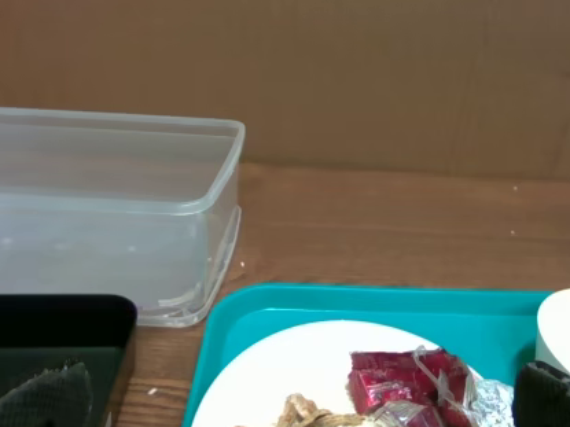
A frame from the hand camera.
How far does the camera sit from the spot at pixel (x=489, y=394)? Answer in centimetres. It's roughly 22.7 cm from the lens.
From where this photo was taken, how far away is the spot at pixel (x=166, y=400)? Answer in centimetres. Approximately 28.4 cm.
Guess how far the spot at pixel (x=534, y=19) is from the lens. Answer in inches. Roughly 20.1 in from the viewpoint.
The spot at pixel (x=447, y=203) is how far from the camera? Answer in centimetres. Estimated at 53.5 cm.
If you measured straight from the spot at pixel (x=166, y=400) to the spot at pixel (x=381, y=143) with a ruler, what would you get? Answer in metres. It comes to 0.432 m.
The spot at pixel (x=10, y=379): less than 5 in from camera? Nope
